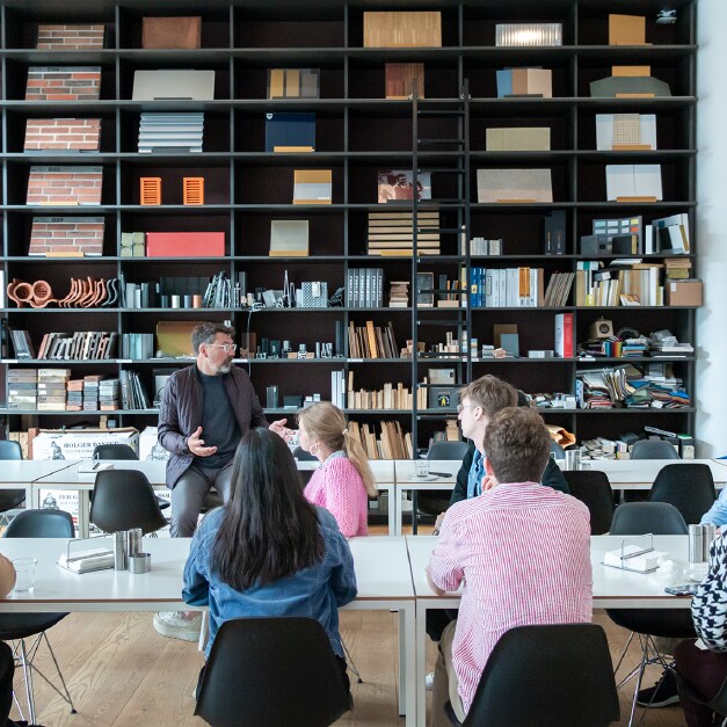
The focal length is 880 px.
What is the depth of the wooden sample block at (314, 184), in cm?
713.3
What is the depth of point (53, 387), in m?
7.113
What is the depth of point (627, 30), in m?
7.004
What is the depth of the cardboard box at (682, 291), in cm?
695.7
